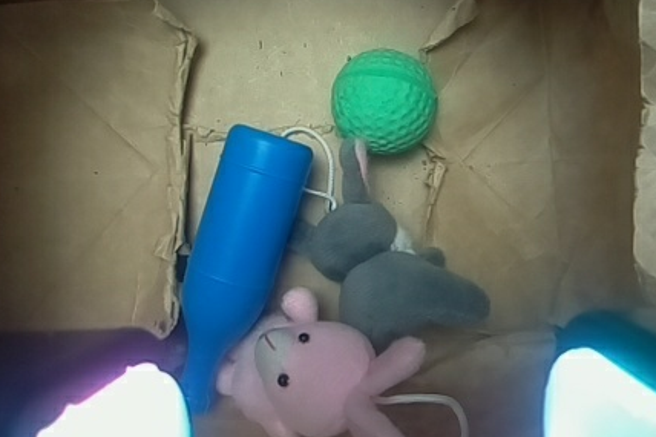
Input: On screen, must the pink bunny at column 313, row 381 move down or up to reach the ball at column 383, row 103?
Output: up
Input: is a 8.5 cm opening between the fingers wide enough for the ball at column 383, row 103?
Output: yes
Input: To be placed on the grey plush at column 380, row 275, does the ball at column 383, row 103 have to go down or up in the frame?
Output: down
